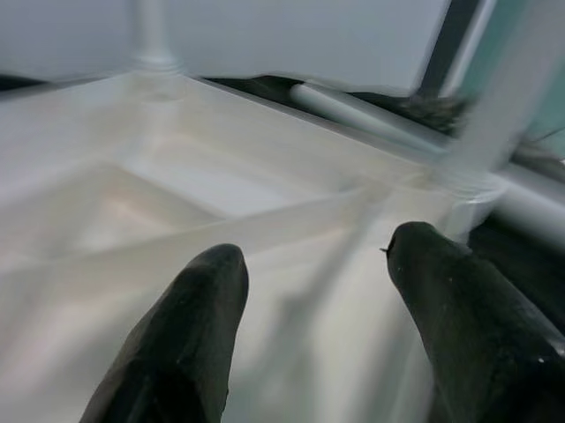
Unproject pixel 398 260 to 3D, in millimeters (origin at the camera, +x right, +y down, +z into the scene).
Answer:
(31, 13, 96)

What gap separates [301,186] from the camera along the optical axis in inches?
10.48

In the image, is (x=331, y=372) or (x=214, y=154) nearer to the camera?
(x=331, y=372)

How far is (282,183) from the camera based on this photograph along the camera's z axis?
0.879ft

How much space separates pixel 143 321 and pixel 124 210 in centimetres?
17.1

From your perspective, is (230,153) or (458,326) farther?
(230,153)

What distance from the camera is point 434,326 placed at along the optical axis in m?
0.07

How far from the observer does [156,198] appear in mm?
227

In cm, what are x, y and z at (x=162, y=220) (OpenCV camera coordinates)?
(-7.3, 0.5, 21.7)

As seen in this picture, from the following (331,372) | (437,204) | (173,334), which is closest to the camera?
(173,334)

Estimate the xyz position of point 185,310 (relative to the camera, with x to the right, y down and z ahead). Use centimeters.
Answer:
(-1.8, 1.8, 6.5)

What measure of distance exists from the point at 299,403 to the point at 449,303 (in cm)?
10.3

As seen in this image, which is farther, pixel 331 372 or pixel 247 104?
pixel 247 104

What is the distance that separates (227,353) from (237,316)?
10mm

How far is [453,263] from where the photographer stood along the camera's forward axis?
0.08 metres

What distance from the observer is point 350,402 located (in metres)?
0.15

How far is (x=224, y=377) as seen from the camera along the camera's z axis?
0.08m

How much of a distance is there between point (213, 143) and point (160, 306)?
0.24 meters

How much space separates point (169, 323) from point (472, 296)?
0.178 ft

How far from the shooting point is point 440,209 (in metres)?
0.23

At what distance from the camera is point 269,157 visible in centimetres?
28.4

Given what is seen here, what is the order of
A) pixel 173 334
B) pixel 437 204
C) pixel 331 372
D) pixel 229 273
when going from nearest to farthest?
pixel 173 334 < pixel 229 273 < pixel 331 372 < pixel 437 204

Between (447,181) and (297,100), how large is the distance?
21.5cm
